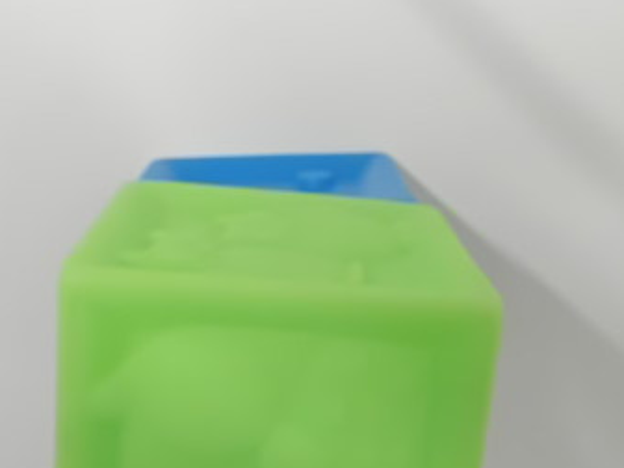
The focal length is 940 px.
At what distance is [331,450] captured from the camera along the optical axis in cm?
11.5

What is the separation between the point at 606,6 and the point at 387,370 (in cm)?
12.7

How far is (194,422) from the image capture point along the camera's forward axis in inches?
4.47

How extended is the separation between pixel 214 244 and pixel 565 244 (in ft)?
0.383

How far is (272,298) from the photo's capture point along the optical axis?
112mm

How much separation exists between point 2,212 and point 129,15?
5.3 cm

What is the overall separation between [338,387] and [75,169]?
0.118m

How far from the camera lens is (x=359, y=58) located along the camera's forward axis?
20.8cm

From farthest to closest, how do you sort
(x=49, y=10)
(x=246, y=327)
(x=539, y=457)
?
(x=539, y=457) > (x=49, y=10) > (x=246, y=327)

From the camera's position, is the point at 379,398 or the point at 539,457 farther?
the point at 539,457

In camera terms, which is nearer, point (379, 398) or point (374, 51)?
point (379, 398)

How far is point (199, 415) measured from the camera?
0.372 ft

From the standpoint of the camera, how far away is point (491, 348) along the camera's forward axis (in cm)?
11.3

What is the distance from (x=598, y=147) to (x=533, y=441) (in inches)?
2.86

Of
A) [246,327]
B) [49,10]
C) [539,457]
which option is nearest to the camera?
[246,327]

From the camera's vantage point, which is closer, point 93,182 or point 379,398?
point 379,398

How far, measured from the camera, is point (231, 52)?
8.13 inches

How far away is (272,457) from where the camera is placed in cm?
11.5

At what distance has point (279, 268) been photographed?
0.119m

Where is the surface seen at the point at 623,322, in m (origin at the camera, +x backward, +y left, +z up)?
(-0.224, -0.074, -0.021)

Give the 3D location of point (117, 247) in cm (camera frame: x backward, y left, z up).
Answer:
(-12.0, 2.5, -0.2)

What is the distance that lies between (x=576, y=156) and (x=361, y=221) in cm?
8.7

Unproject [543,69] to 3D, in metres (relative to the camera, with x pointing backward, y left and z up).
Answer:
(-0.210, -0.051, 0.036)
